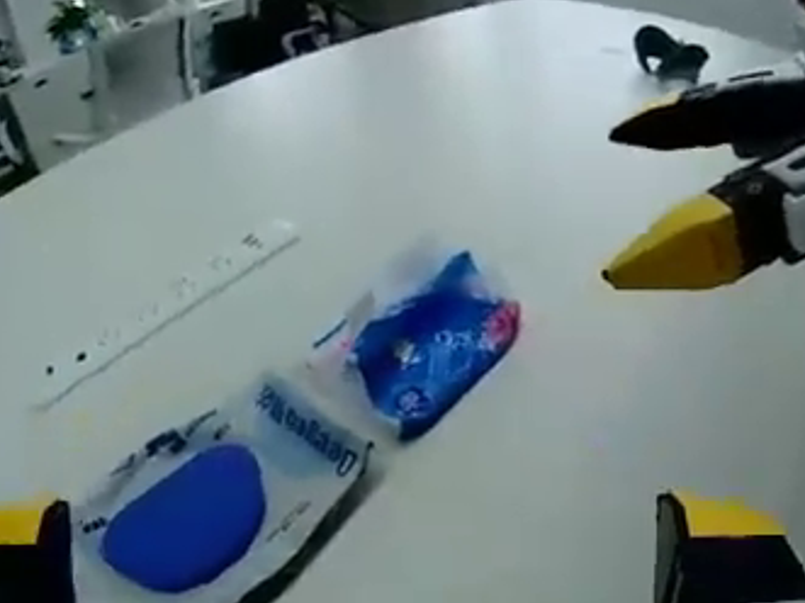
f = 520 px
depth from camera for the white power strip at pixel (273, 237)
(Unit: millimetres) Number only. 501
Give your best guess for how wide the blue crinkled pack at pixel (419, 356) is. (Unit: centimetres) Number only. 7.2
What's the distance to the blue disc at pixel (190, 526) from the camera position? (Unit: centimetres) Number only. 25.9
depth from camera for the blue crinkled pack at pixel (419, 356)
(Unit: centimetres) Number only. 33.5
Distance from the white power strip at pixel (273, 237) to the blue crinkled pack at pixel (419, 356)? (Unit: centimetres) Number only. 22.6
